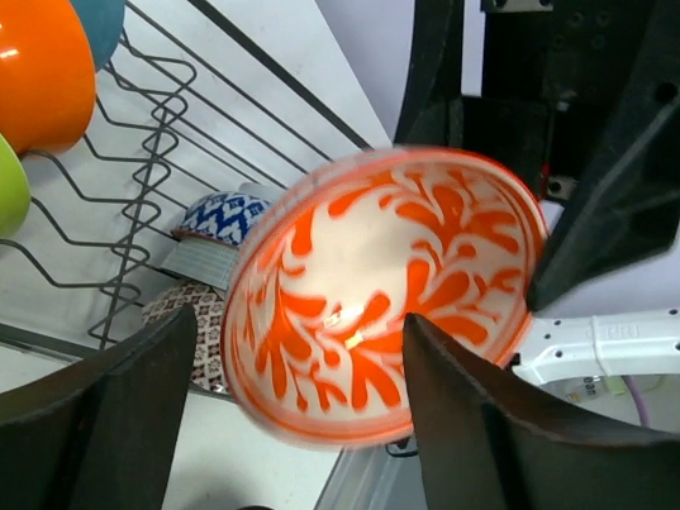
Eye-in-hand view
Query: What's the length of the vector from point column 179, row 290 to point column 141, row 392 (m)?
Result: Straight line: 0.230 m.
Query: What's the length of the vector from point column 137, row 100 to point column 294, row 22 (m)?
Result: Straight line: 0.289 m.
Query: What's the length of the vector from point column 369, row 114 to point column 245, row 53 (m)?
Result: Straight line: 0.234 m.
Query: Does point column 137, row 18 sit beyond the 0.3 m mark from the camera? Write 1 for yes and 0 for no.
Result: 1
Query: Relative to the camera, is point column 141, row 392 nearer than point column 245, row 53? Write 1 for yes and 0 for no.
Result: 1
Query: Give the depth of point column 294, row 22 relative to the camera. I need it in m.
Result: Point column 294, row 22 sits about 0.621 m away.
